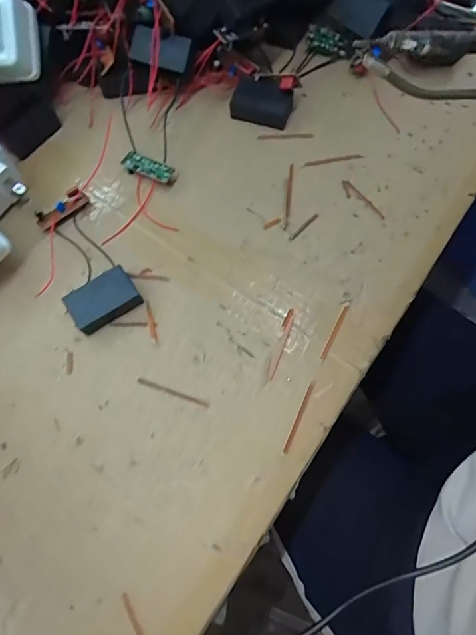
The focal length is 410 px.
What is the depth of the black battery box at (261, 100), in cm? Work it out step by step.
Endpoints: (232, 94), (292, 108)
True span: about 5.3 cm
Apparent span = sqrt((292 - 232)^2 + (108 - 94)^2) = 62 px
Distance = focal length * true span / apparent span = 410 * 5.3 / 62 = 35.0 cm
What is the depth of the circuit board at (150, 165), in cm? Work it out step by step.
Endpoints: (123, 158), (174, 179)
True span: about 4.5 cm
Apparent span = sqrt((174 - 123)^2 + (179 - 158)^2) = 55 px
Distance = focal length * true span / apparent span = 410 * 4.5 / 55 = 33.5 cm
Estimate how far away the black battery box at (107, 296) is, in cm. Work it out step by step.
Endpoints: (72, 319), (133, 282)
True span: about 5.2 cm
Apparent span = sqrt((133 - 72)^2 + (319 - 282)^2) = 71 px
Distance = focal length * true span / apparent span = 410 * 5.2 / 71 = 30.0 cm
